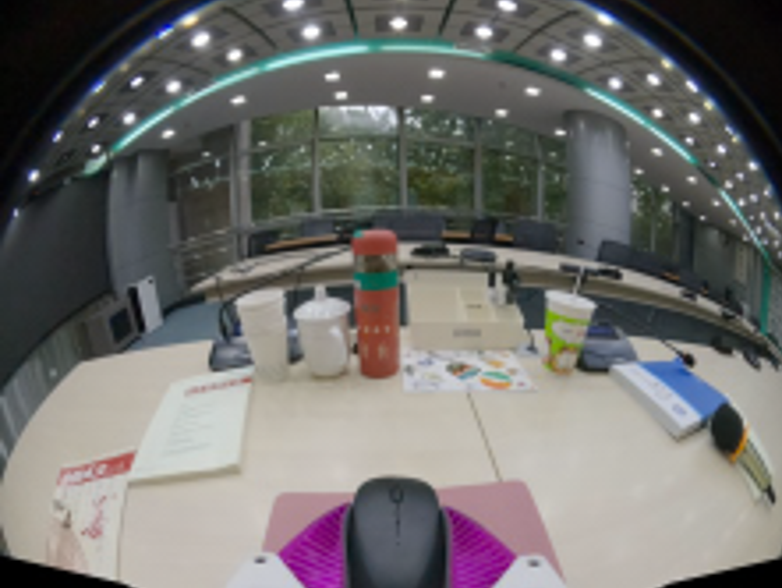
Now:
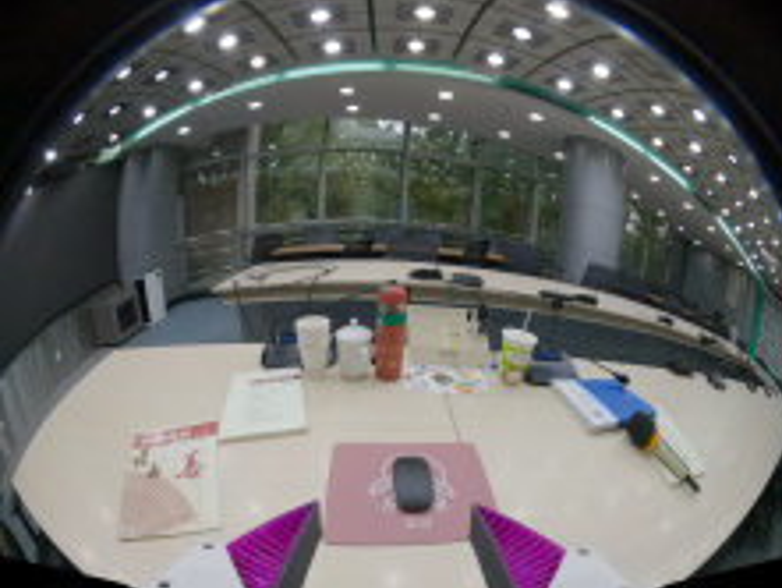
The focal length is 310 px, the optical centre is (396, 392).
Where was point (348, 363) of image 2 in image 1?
[315, 353]
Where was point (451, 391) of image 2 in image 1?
[476, 387]
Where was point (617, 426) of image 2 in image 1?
[700, 426]
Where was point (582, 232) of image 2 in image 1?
[591, 208]
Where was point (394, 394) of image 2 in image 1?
[388, 399]
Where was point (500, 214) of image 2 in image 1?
[503, 199]
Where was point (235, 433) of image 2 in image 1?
[146, 473]
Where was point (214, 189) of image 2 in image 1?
[208, 192]
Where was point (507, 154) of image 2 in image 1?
[506, 135]
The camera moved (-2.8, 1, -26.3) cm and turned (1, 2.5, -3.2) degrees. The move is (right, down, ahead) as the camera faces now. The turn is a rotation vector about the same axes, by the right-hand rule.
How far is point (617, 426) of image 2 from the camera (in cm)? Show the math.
In image 1: (700, 426)
Lens distortion: too large to triangulate
Depth by eye ≈ 61.0 cm
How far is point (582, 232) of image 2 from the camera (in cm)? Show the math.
In image 1: (591, 208)
Lens distortion: too large to triangulate
Depth by eye ≈ 326.4 cm
